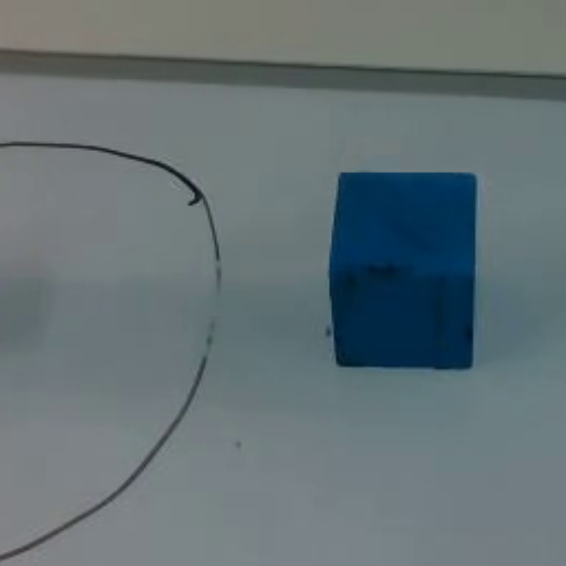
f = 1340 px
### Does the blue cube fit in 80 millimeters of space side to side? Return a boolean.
true

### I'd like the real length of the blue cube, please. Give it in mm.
It measures roughly 67 millimeters.

